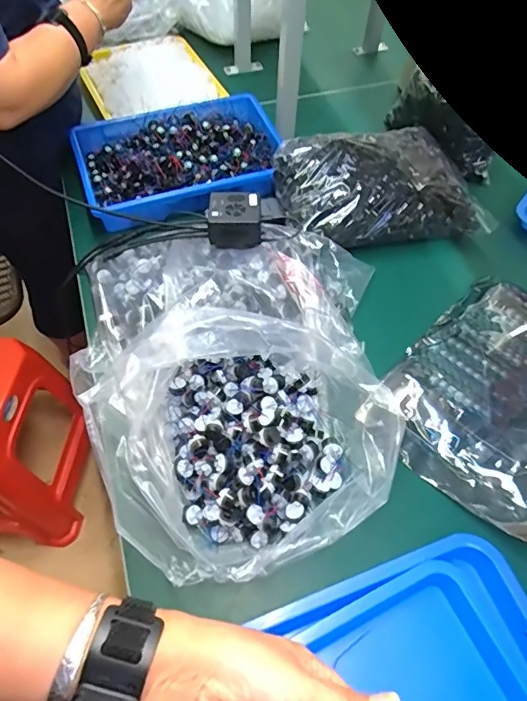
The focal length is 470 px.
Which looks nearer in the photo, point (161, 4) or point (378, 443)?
point (378, 443)

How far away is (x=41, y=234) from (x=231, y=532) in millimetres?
797

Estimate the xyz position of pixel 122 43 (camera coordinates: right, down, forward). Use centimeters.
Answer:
(-32.8, -71.5, 110.7)

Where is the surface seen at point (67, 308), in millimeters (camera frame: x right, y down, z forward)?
(-523, -113, 1266)

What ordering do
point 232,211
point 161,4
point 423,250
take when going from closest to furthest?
point 232,211
point 423,250
point 161,4

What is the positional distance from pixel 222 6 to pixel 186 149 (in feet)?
1.555

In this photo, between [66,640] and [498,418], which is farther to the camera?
[498,418]

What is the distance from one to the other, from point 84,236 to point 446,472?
710 millimetres

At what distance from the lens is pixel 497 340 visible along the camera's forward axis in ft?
2.231

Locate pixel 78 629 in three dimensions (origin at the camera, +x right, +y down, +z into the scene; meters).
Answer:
(-0.104, 0.156, 0.263)

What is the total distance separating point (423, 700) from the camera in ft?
1.637

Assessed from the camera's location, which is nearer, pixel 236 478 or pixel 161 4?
pixel 236 478

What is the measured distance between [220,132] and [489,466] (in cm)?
72.5

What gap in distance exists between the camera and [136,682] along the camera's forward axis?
255mm

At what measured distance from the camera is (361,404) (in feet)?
2.113

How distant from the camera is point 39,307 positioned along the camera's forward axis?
4.051 ft

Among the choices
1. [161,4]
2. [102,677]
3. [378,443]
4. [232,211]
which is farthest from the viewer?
[161,4]

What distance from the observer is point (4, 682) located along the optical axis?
9.53 inches

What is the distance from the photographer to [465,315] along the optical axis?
0.726m

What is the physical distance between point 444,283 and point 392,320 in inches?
4.57

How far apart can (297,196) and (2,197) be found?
517 mm

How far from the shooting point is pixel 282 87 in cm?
88.1

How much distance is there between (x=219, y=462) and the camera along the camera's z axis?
0.543 m
